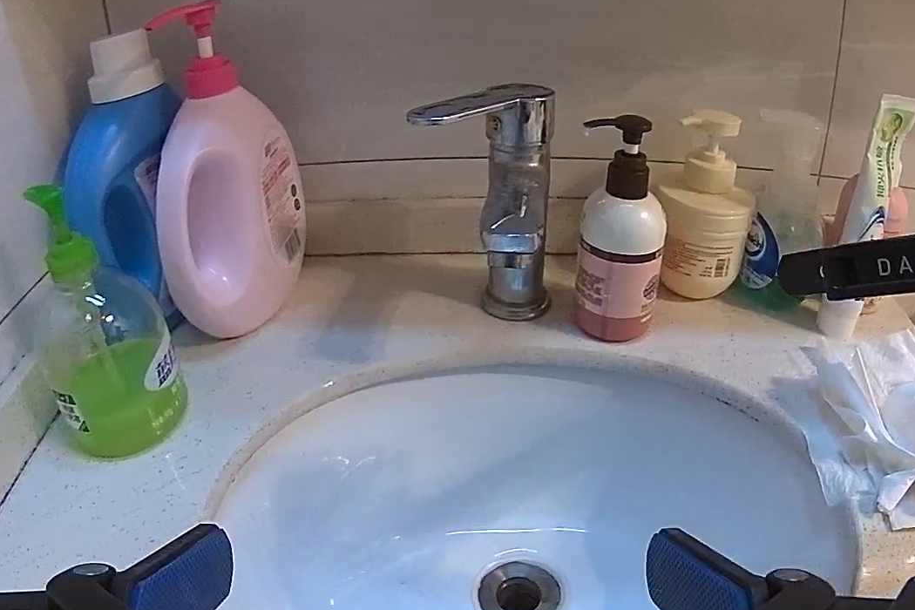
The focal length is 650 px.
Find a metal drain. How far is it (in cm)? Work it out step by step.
Location: (519, 595)
Edge pixels: (477, 594), (560, 594)
Size in pixels = 560 − 477 = 83 px
Physical size ≈ 6.4 cm
Depth = focal length × physical size ÷ size in pixels = 650 × 6.4 ÷ 83 = 50.1 cm
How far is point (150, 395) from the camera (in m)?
0.36
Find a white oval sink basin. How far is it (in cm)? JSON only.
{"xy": [369, 517], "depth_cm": 46.0}
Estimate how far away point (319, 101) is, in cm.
47.9
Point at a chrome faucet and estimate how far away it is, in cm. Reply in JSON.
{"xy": [519, 111], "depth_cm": 37.8}
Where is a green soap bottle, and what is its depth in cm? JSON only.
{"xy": [108, 359], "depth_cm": 33.8}
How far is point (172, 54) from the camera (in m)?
0.45
